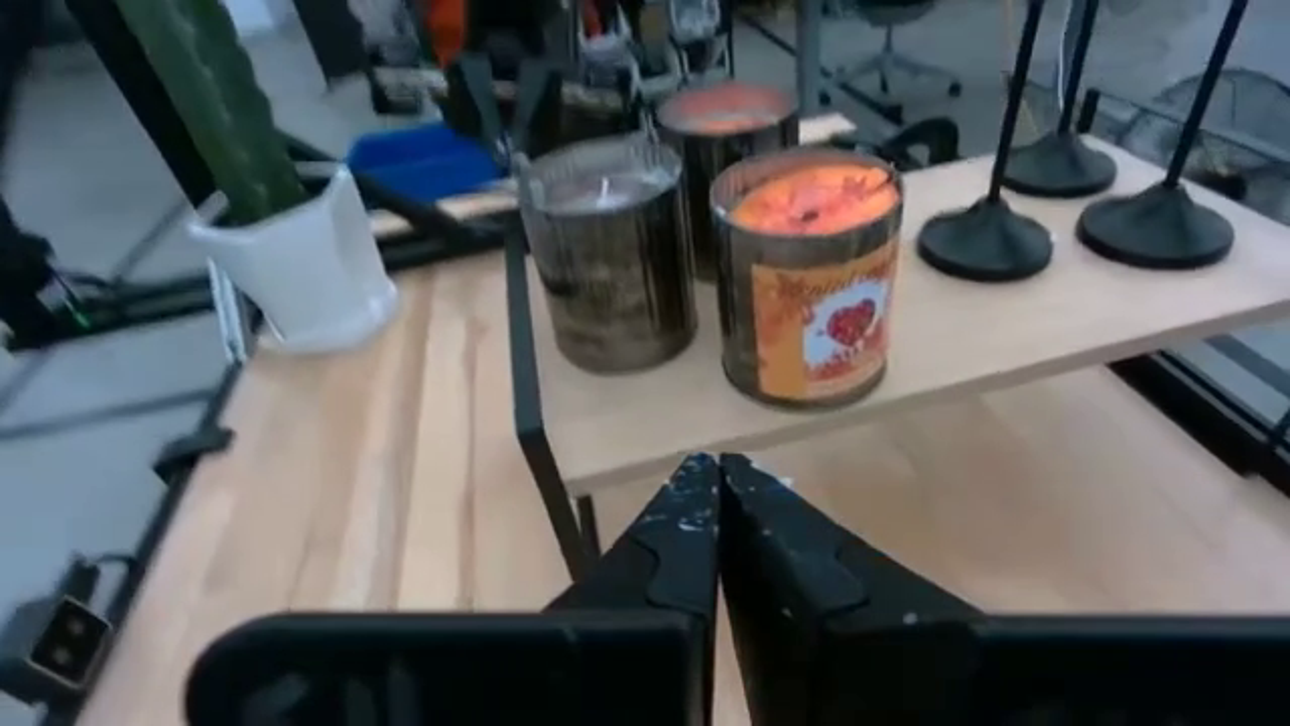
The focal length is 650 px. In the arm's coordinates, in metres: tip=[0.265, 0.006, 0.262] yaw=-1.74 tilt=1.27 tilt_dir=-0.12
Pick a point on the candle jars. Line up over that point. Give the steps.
Candle jars: at (809, 283)
Where the gripper would land: below the image
Offset right in the image ≈ 0.041 m
Offset up in the image ≈ 0.139 m
Image right, in the arm's axes = (cos(yaw), sin(yaw)) = (cos(-1.74), sin(-1.74)) = (-0.168, -0.986)
Image up, in the arm's axes = (-sin(yaw), cos(yaw)) = (0.986, -0.168)
Move = offset right × image right + offset up × image up = 0.041 × (-0.168, -0.986) + 0.139 × (0.986, -0.168) = (0.130, -0.064) m
Goal = tip + move = (0.265, 0.006) + (0.130, -0.064) = (0.395, -0.058) m
Length of the move = √(0.130² + (-0.064)²) = 0.145 m
Lined up to begin with (within 0.02 m)? 0.145 ≥ 0.02, so no
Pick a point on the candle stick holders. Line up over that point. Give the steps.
Candle stick holders: at (990, 238)
Where the gripper would land: below the image
Offset right in the image ≈ 0.154 m
Offset up in the image ≈ 0.237 m
Image right, in the arm's axes = (cos(yaw), sin(yaw)) = (cos(-1.74), sin(-1.74)) = (-0.168, -0.986)
Image up, in the arm's axes = (-sin(yaw), cos(yaw)) = (0.986, -0.168)
Move = offset right × image right + offset up × image up = 0.154 × (-0.168, -0.986) + 0.237 × (0.986, -0.168) = (0.208, -0.192) m
Goal = tip + move = (0.265, 0.006) + (0.208, -0.192) = (0.473, -0.186) m
Length of the move = √(0.208² + (-0.192)²) = 0.283 m
Lined up to begin with (within 0.02 m)? 0.283 ≥ 0.02, so no
